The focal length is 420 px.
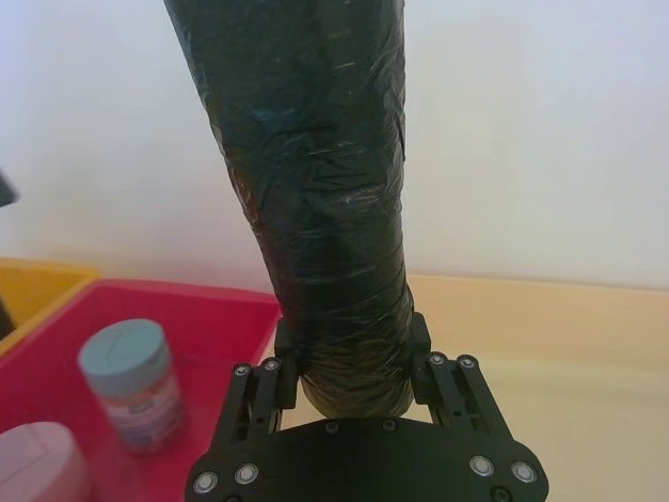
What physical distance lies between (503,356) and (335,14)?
303mm

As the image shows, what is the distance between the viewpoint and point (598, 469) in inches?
10.10

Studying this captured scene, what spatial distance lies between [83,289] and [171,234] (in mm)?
81

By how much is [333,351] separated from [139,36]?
0.881 ft

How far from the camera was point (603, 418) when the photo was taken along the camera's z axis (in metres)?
0.284

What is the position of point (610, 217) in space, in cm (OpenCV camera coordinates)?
(18.1, -2.2, 27.2)

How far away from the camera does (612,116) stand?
24.1cm

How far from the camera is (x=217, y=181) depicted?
0.329 m

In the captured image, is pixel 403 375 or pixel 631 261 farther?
pixel 631 261

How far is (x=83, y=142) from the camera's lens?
13.32 inches

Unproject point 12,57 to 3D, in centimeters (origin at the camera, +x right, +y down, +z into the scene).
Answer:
(-24.2, -14.6, 31.2)

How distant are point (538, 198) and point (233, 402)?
0.236m

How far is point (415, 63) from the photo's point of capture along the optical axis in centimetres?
25.1

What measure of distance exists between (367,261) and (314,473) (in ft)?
0.176

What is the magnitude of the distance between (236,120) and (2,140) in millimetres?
379

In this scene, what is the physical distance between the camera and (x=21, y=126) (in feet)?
1.124

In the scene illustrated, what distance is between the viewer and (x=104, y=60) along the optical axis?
0.298 m

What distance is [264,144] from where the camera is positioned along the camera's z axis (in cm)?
9.1

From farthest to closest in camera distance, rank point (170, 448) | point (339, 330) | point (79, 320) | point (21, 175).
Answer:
point (21, 175) → point (79, 320) → point (170, 448) → point (339, 330)

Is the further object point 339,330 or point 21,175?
point 21,175

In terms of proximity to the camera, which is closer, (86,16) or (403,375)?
(403,375)

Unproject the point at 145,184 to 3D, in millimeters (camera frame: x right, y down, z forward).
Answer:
(-157, -55, 346)

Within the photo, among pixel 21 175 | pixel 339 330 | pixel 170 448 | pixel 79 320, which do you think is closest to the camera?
pixel 339 330
